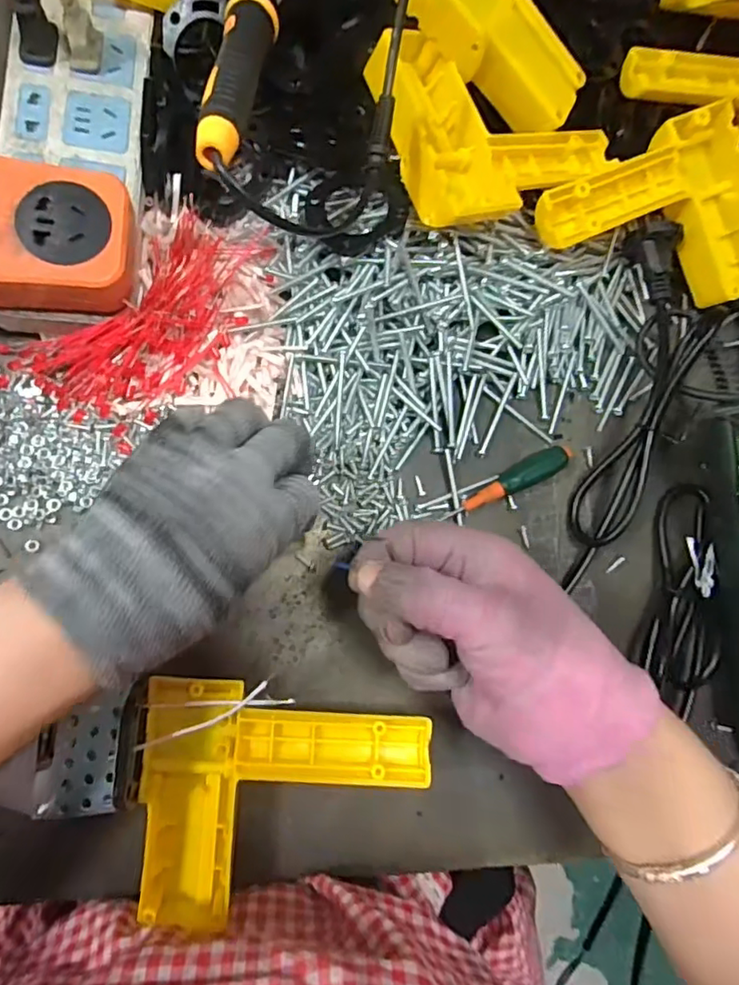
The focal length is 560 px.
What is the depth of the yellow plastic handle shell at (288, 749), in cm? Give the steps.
Endpoints: (138, 787), (430, 785)
True span ~ 15.3 cm
Apparent span = sqrt((430 - 138)**2 + (787 - 785)**2) = 292 px
Depth = focal length * true span / apparent span = 560 * 15.3 / 292 = 29.3 cm
